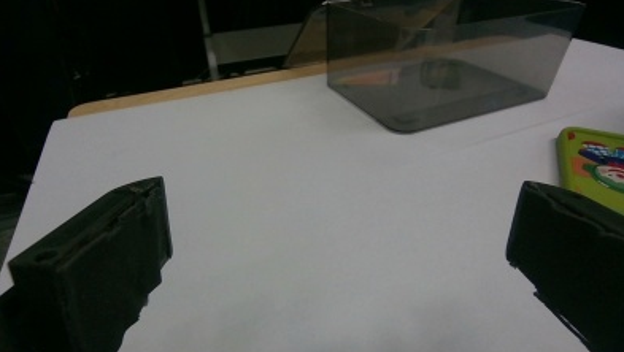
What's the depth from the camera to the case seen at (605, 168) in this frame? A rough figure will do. Approx. 272 mm.
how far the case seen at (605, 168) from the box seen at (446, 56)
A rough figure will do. Approx. 154 mm.
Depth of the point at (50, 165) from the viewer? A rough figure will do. Approx. 304 mm.
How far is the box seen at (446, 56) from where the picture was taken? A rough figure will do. Approx. 307 mm.
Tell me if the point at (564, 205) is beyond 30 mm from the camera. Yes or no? Yes.
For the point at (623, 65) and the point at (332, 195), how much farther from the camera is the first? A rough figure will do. Approx. 230 mm.
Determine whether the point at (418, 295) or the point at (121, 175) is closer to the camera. The point at (418, 295).
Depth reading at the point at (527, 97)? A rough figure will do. Approx. 391 mm.
